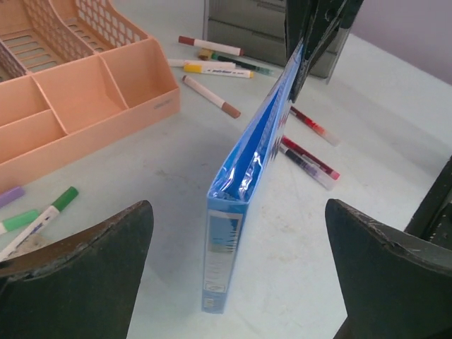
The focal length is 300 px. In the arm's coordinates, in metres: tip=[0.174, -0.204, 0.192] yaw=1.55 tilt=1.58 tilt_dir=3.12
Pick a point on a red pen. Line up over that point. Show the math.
Red pen: pixel (306, 120)
Where the gripper would land: (237, 206)
Gap right in the image ≈ 0.135 m
Gap up in the image ≈ 0.293 m
Image right, in the arm's axes = (cos(yaw), sin(yaw)) = (cos(1.55), sin(1.55)) = (0.021, 1.000)
Image up, in the arm's axes = (-sin(yaw), cos(yaw)) = (-1.000, 0.021)
Move = gap right · image right + gap up · image up = 0.135 · (0.021, 1.000) + 0.293 · (-1.000, 0.021) = (-0.290, 0.141) m
New position = tip + move = (0.174, -0.204) + (-0.290, 0.141) = (-0.116, -0.063) m
Length of the move = √((-0.290)² + 0.141²) = 0.322 m
Lined up before the move (within 0.02 m)? 0.322 ≥ 0.02, so no
